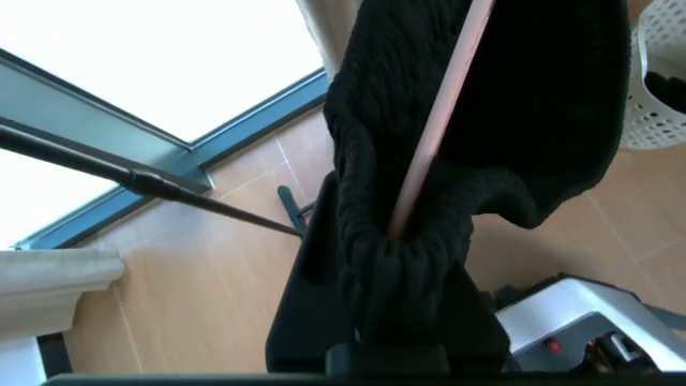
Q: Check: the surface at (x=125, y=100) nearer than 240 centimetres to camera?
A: yes
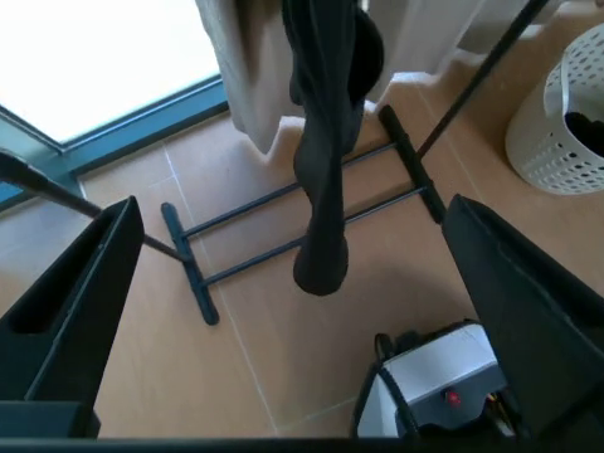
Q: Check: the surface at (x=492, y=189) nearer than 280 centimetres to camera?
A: yes
